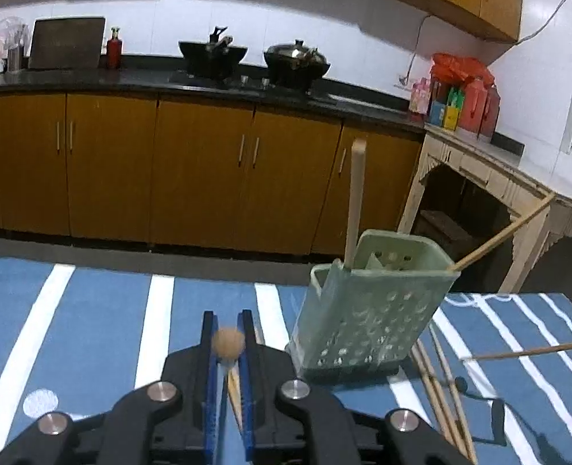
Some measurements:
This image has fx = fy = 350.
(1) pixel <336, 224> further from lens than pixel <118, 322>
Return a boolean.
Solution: True
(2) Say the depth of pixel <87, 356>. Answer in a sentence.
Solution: The camera is 29cm from pixel <87, 356>.
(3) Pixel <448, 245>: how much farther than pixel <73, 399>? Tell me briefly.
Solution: 107cm, approximately.
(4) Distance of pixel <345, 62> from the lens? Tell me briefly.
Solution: Somewhere near 186cm.
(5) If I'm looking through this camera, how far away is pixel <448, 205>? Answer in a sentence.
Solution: Pixel <448, 205> sits about 171cm away.
